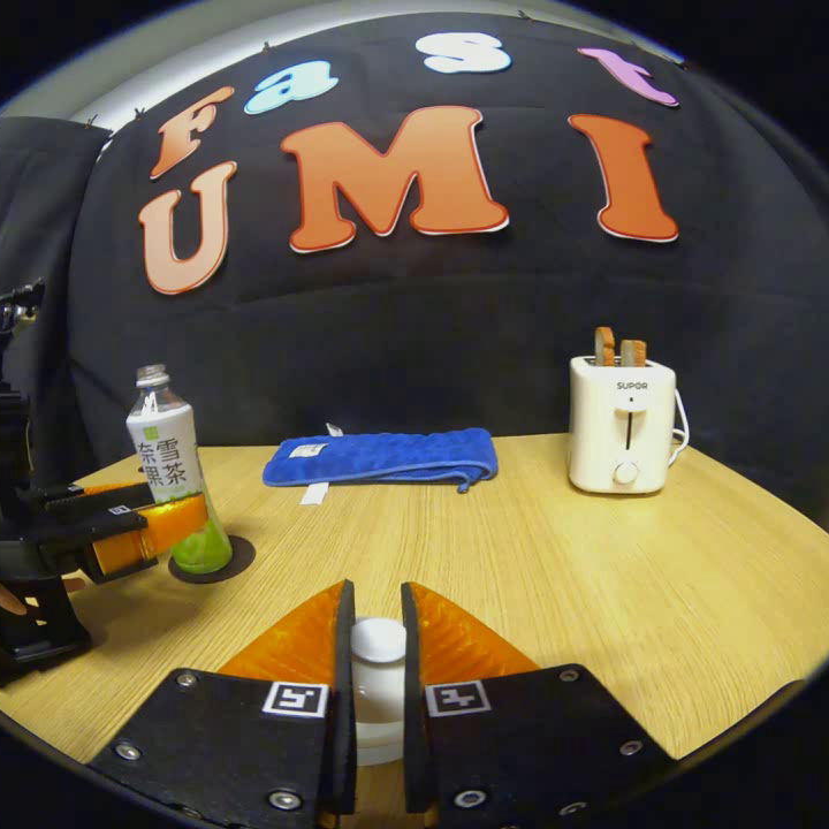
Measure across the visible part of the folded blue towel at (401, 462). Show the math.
Physical size ≈ 36.2 cm
Edges: (263, 470), (498, 458)
Apparent size = √((498 − 263)² + (470 − 458)²) = 235 px
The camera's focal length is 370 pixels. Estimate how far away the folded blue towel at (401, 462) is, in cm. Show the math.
Depth = focal length × physical size ÷ apparent size = 370 × 36.2 ÷ 235 = 57.0 cm
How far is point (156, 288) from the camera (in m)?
0.68
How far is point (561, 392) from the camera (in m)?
0.58
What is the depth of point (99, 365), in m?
0.79
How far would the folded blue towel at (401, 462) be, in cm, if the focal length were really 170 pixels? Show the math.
Depth = focal length × physical size ÷ apparent size = 170 × 36.2 ÷ 235 = 26.2 cm
